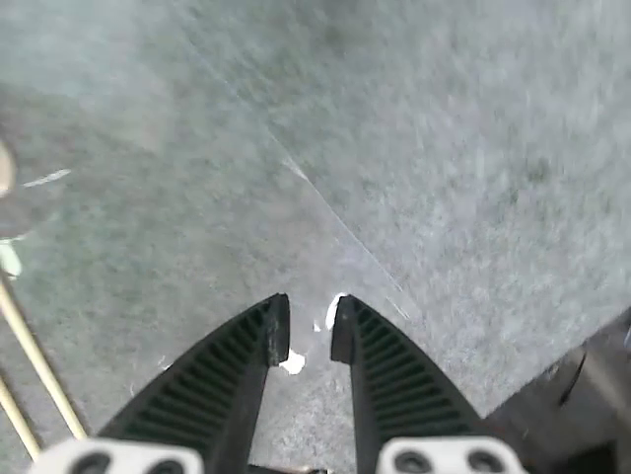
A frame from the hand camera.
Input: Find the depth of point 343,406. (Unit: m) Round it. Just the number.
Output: 0.28
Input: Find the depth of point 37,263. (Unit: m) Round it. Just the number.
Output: 0.25
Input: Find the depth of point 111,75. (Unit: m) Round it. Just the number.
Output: 0.23
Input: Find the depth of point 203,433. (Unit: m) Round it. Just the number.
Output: 0.08
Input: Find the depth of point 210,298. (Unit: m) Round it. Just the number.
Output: 0.26
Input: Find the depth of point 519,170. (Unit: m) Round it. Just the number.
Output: 0.25
